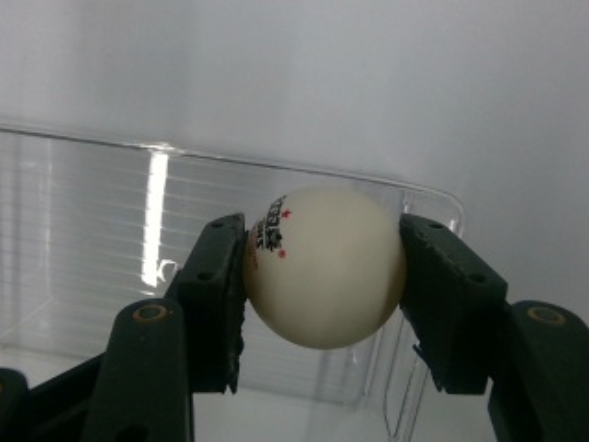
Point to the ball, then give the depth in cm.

(324,267), 7.8cm

